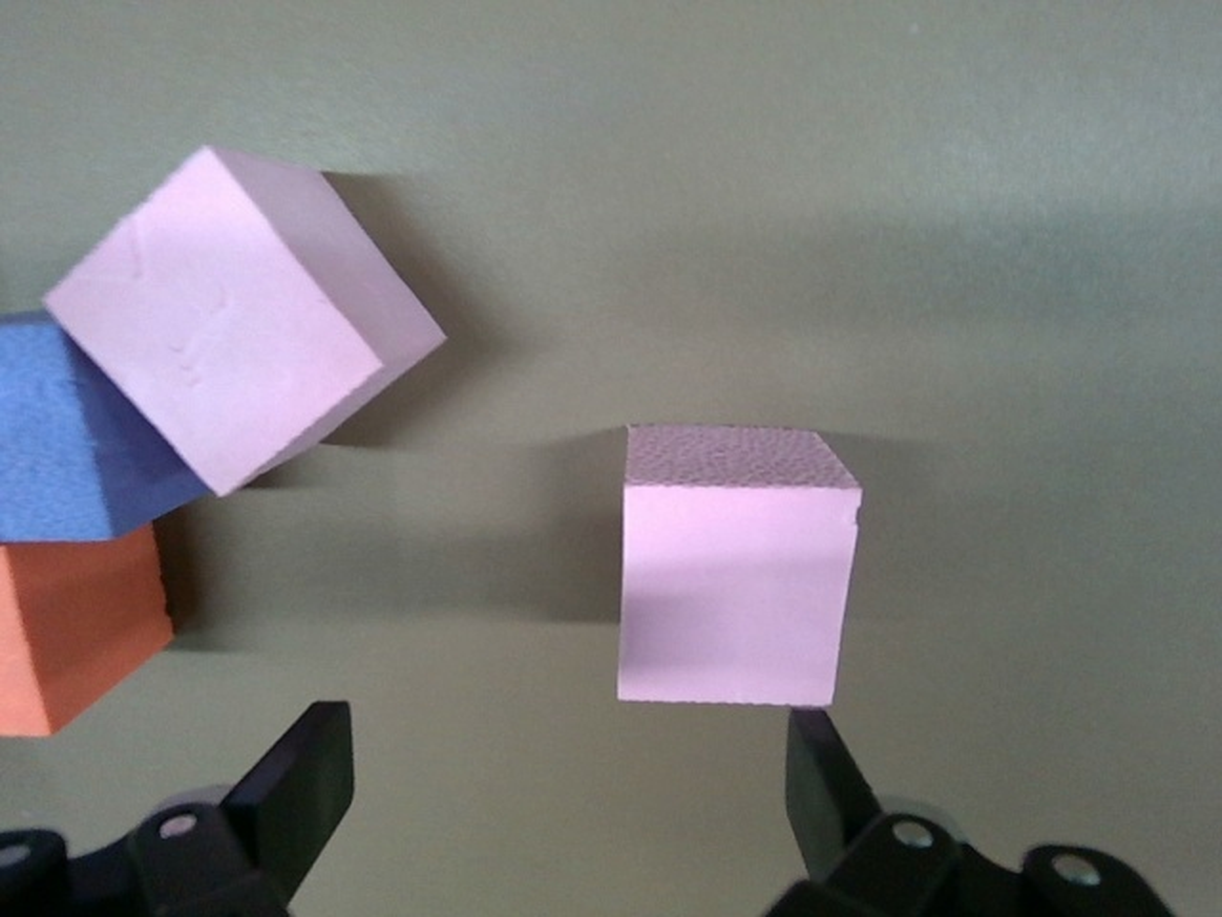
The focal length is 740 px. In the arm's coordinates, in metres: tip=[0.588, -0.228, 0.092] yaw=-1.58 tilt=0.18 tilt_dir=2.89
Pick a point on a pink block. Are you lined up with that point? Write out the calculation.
Pink block: at (739, 514)
Spot straight below the gripper: (599, 572)
Gap right in the picture: about 0.041 m
Gap up in the picture: about 0.041 m
Picture right, in the arm's axes = (cos(yaw), sin(yaw)) = (cos(-1.58), sin(-1.58)) = (-0.009, -1.000)
Picture up, in the arm's axes = (-sin(yaw), cos(yaw)) = (1.000, -0.009)
Move = gap right * picture right + gap up * picture up = 0.041 * (-0.009, -1.000) + 0.041 * (1.000, -0.009) = (0.041, -0.041) m
Goal = tip + move = (0.588, -0.228) + (0.041, -0.041) = (0.629, -0.269) m
Length of the move = sqrt(0.041^2 + (-0.041)^2) = 0.058 m
Lined up (within 0.02 m)? 0.058 >= 0.02, so no
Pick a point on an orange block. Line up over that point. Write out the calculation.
Orange block: at (83, 602)
Spot straight below the gripper: (599, 572)
Gap right in the picture: about -0.162 m
Gap up in the picture: about 0.004 m
Picture right, in the arm's axes = (cos(yaw), sin(yaw)) = (cos(-1.58), sin(-1.58)) = (-0.009, -1.000)
Picture up, in the arm's axes = (-sin(yaw), cos(yaw)) = (1.000, -0.009)
Move = gap right * picture right + gap up * picture up = -0.162 * (-0.009, -1.000) + 0.004 * (1.000, -0.009) = (0.005, 0.162) m
Goal = tip + move = (0.588, -0.228) + (0.005, 0.162) = (0.593, -0.066) m
Length of the move = sqrt(0.005^2 + 0.162^2) = 0.162 m
Lined up before moving (within 0.02 m)? 0.162 >= 0.02, so no
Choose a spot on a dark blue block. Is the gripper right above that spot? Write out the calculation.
Dark blue block: at (90, 472)
Spot straight below the gripper: (599, 572)
Gap right in the picture: about -0.129 m
Gap up in the picture: about 0.053 m
Picture right, in the arm's axes = (cos(yaw), sin(yaw)) = (cos(-1.58), sin(-1.58)) = (-0.009, -1.000)
Picture up, in the arm's axes = (-sin(yaw), cos(yaw)) = (1.000, -0.009)
Move = gap right * picture right + gap up * picture up = -0.129 * (-0.009, -1.000) + 0.053 * (1.000, -0.009) = (0.054, 0.129) m
Goal = tip + move = (0.588, -0.228) + (0.054, 0.129) = (0.642, -0.099) m
Length of the move = sqrt(0.054^2 + 0.129^2) = 0.140 m
Lined up (within 0.02 m)? 0.140 >= 0.02, so no
